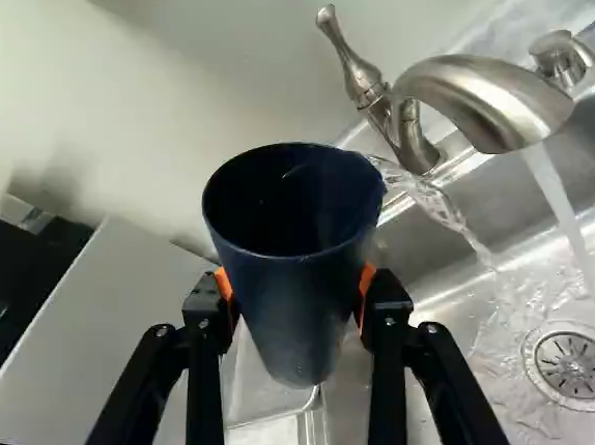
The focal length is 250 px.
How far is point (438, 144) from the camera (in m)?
0.395
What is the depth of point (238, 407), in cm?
41.5
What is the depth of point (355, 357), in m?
0.412
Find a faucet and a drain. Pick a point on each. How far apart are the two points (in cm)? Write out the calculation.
Faucet: at (503, 105), depth ≈ 14.3 cm
Drain: at (569, 361), depth ≈ 32.9 cm
Gap in the image plane ≈ 37.2 cm
Depth gap = 32.9 − 14.3 = 18.6 cm
Distance = √(gap in the image plane² + depth gap²) = √(37.2² + 18.6²) = 41.6 cm
